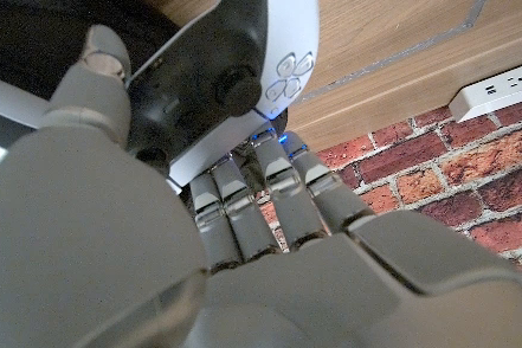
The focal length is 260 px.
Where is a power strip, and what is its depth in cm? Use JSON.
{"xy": [520, 84], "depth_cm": 50.2}
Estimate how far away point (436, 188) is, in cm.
59.5
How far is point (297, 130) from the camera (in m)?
0.543
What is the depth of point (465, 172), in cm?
57.9
